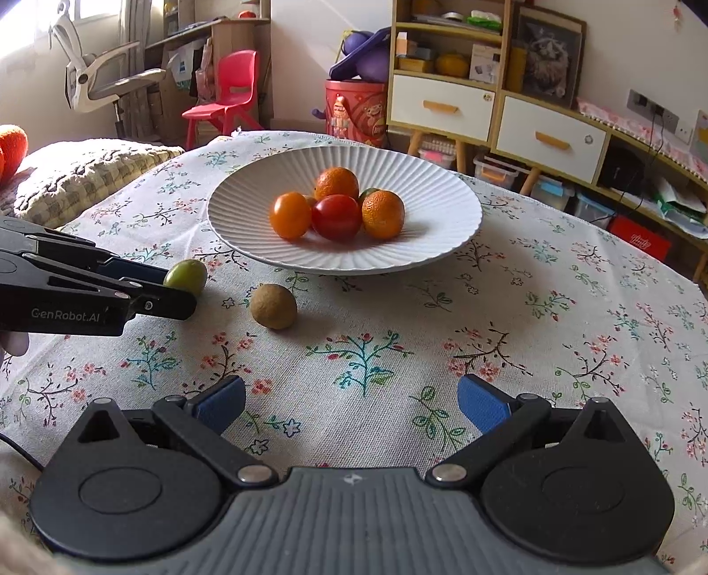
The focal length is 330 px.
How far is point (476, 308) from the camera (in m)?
0.209
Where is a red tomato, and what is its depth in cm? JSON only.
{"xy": [336, 217], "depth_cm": 22.9}
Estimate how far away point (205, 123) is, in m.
1.358
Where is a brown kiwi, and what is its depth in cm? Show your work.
Location: (272, 307)
Endpoints: (249, 307), (297, 307)
Size in the image = 297 - 249 = 48 px
Physical size ≈ 2.7 cm
Distance from the camera = focal length × physical size / size in the image = 330 × 2.7 / 48 = 18.6 cm
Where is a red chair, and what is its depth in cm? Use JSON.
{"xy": [226, 96], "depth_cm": 124.9}
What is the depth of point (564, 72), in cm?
79.4
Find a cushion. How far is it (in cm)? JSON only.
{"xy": [85, 170], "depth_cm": 31.5}
